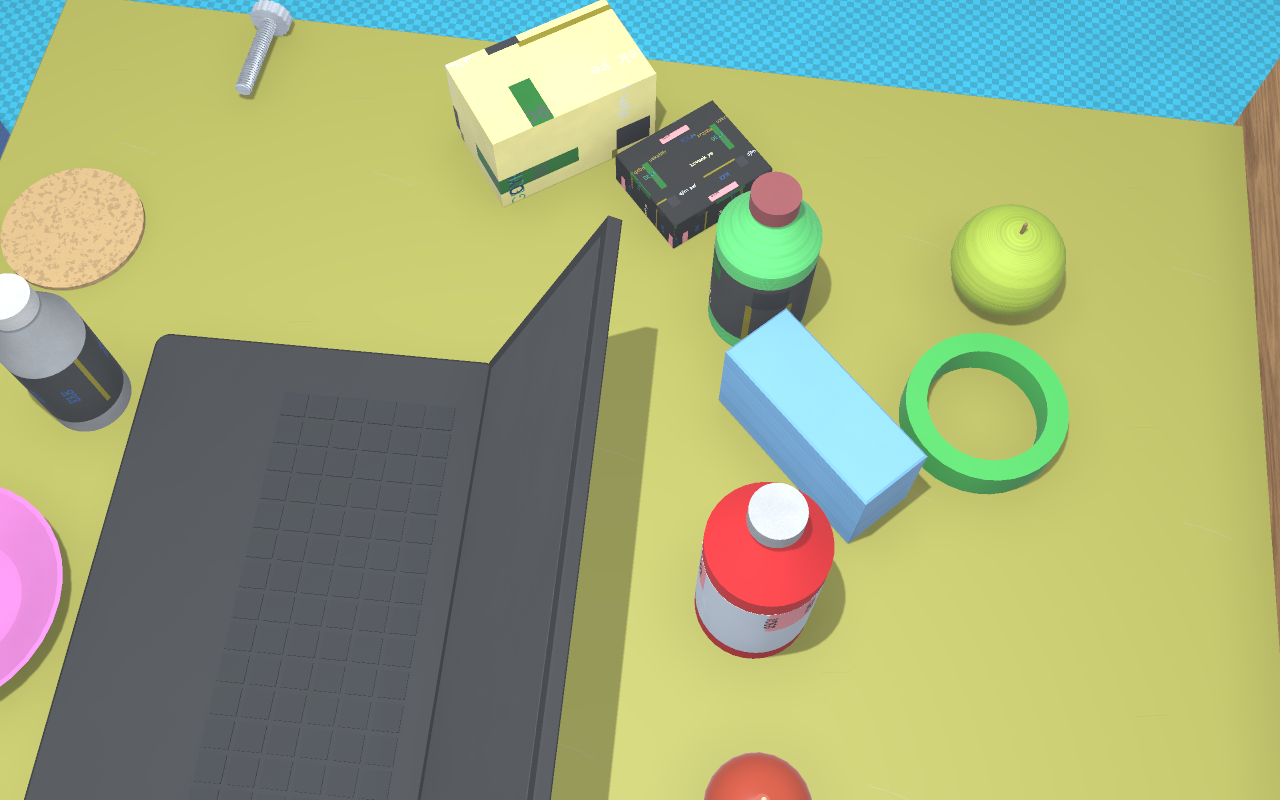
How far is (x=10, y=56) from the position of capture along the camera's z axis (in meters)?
1.886

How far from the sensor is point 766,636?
72.8cm

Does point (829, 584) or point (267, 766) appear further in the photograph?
point (829, 584)

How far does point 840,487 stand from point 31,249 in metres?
0.571

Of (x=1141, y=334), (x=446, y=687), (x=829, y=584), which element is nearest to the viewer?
(x=446, y=687)

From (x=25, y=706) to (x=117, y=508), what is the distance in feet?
0.412

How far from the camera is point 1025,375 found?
837 mm

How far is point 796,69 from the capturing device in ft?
6.177

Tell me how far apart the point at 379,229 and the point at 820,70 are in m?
1.136

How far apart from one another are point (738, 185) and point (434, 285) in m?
0.218

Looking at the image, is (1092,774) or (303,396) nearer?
(1092,774)

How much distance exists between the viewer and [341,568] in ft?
2.577

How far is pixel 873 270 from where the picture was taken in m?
0.889

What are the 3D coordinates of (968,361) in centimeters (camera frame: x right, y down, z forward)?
(21.5, -2.5, 84.9)

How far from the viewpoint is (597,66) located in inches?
34.16

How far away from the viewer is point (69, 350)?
76.1 centimetres

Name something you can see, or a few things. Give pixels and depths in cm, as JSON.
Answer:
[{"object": "box", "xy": [689, 172], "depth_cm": 88.6}, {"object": "coaster", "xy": [73, 229], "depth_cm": 89.5}]

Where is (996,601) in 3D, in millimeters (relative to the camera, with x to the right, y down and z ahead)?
(218, 123, 791)
